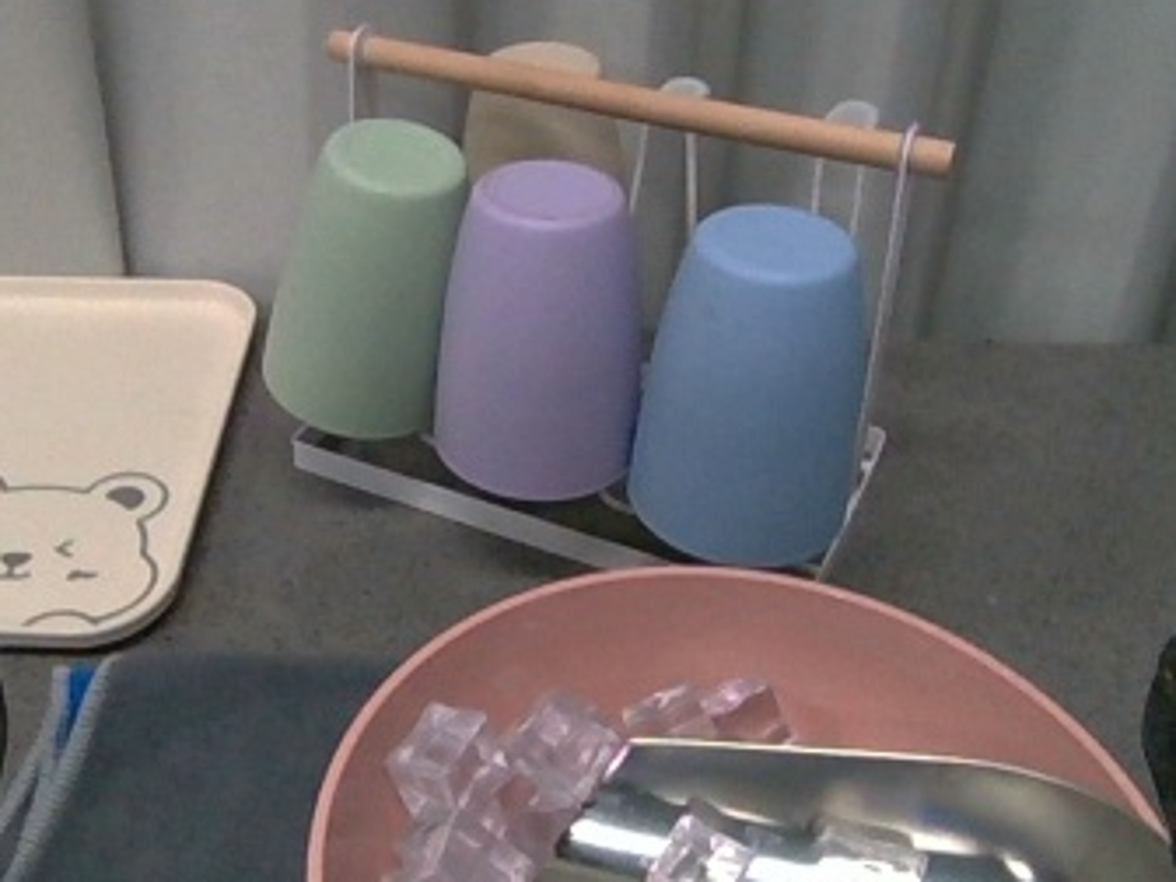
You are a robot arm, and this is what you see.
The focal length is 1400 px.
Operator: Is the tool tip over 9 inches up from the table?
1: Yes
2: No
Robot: 1
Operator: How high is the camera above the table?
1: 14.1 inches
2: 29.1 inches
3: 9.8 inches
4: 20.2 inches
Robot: 1
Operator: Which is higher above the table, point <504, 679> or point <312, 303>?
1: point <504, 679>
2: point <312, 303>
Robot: 2
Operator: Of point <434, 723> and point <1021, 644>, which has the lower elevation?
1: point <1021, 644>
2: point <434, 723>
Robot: 1
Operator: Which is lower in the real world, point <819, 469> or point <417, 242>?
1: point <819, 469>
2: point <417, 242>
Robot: 1
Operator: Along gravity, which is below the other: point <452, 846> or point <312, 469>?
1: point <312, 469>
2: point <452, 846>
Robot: 1
